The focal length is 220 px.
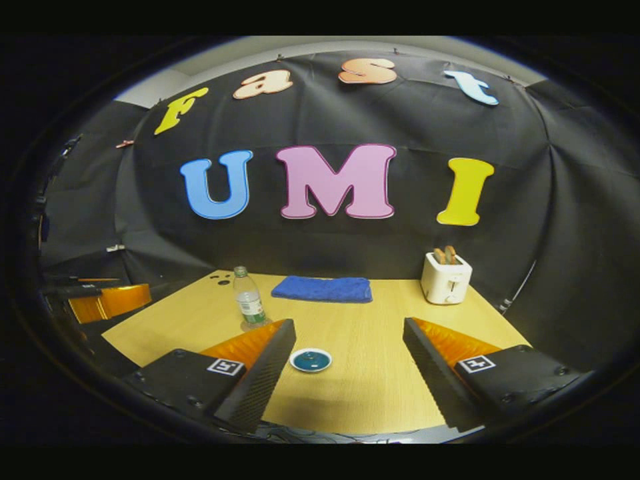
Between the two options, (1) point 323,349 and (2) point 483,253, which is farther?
(2) point 483,253

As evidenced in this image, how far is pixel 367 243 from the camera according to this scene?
0.758 meters

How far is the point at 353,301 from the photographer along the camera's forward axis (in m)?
0.690

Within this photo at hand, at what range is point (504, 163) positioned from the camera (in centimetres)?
53.8

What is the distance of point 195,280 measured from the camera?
906 millimetres

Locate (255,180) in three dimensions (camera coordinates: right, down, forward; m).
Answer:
(-0.242, -0.248, 0.736)

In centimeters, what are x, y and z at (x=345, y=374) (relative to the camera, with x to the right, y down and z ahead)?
(4.4, 32.2, 36.5)

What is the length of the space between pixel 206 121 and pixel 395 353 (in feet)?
3.732

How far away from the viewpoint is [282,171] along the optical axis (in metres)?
0.713

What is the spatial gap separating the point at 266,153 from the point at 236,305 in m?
0.616

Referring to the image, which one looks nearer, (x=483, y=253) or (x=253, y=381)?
(x=253, y=381)

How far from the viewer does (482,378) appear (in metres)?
0.046

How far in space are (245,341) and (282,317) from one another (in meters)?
0.545

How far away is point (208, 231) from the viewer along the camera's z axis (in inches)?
32.89

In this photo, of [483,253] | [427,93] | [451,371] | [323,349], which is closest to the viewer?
[451,371]

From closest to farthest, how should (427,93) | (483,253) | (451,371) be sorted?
(451,371)
(427,93)
(483,253)

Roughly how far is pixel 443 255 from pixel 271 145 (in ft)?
2.468

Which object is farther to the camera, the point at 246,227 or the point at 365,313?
the point at 246,227

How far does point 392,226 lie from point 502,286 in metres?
0.636

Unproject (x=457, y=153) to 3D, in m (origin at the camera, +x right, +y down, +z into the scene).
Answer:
(0.470, -0.355, 0.580)

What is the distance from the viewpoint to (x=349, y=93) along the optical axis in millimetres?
581

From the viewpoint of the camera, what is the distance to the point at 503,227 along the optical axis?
0.612 m

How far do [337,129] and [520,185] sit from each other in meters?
0.767
